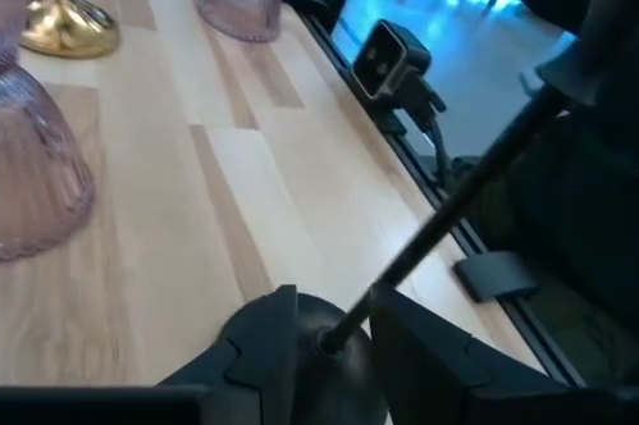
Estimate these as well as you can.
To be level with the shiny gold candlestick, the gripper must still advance 16.6 centimeters.
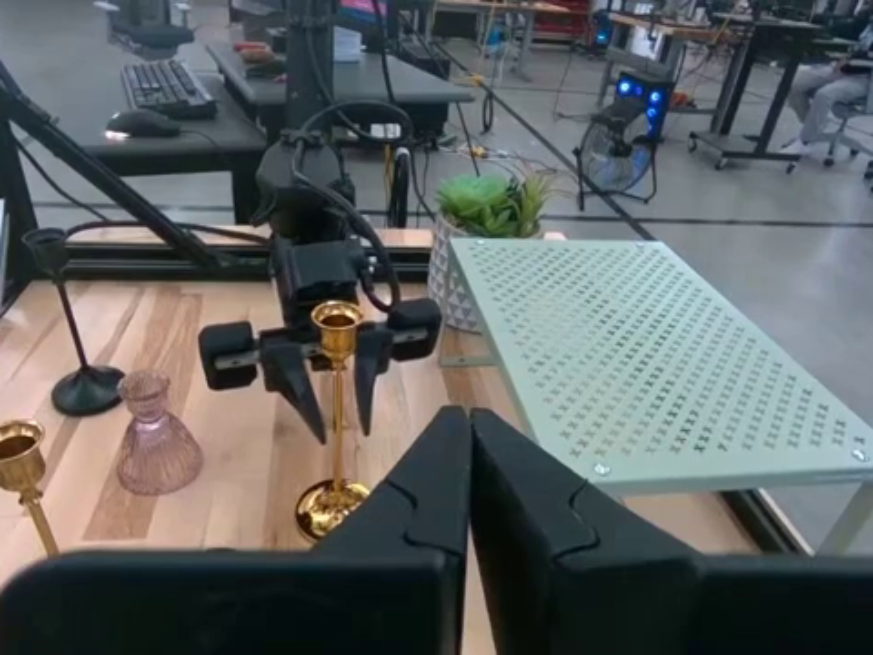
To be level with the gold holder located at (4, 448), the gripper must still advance 17.4 centimeters.
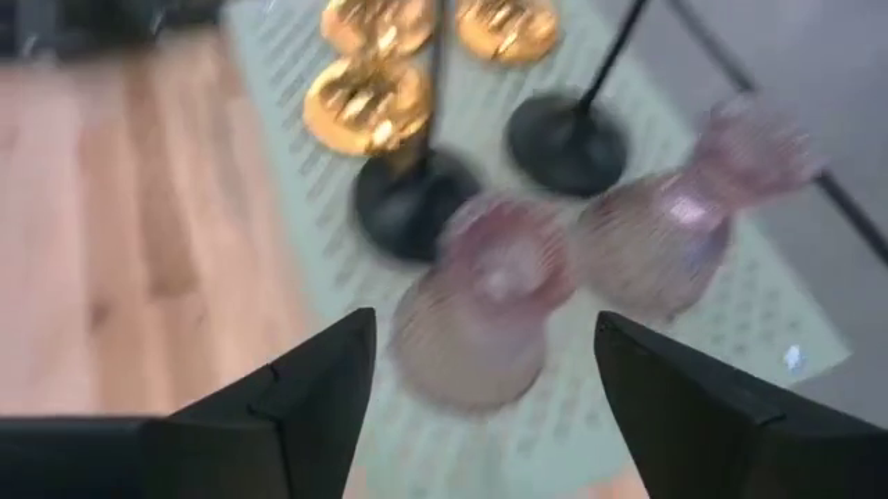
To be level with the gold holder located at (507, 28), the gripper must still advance 20.3 centimeters.
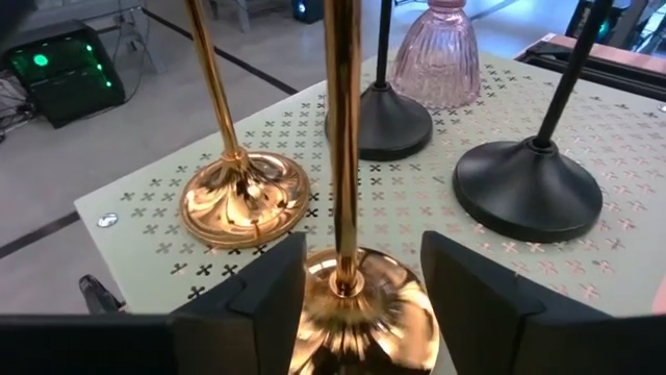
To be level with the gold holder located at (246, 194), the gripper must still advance 5.6 centimeters.
